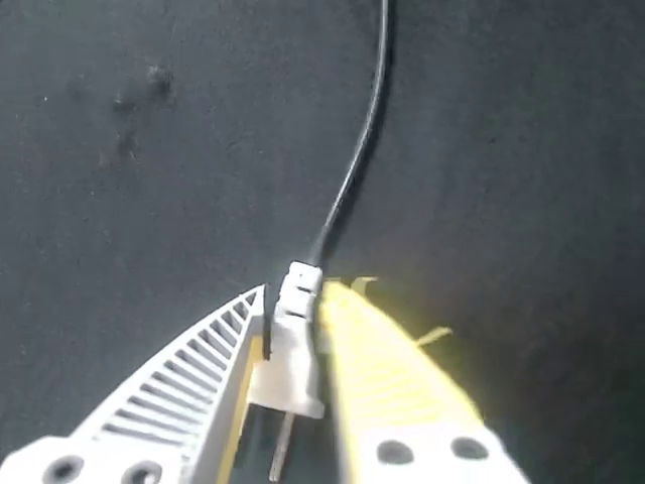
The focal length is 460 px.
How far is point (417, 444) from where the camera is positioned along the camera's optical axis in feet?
0.248

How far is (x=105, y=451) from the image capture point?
7.1cm

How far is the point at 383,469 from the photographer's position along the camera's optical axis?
0.243ft

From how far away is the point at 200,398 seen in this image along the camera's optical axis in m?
0.088

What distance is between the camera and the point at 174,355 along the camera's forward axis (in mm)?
97

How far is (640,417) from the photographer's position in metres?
0.115

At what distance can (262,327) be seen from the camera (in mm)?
115

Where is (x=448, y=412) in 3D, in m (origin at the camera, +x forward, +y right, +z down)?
(0.082, 0.025, 0.032)

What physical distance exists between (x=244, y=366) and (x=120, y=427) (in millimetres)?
29

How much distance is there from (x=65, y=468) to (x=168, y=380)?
0.024 m

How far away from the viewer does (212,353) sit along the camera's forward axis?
9.8cm

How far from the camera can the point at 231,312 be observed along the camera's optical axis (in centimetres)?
11.0

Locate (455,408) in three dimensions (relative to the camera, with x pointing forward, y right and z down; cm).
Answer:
(8.3, 2.6, 3.1)

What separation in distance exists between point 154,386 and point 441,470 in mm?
54

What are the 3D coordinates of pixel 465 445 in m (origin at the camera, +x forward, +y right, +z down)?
(0.077, 0.026, 0.035)
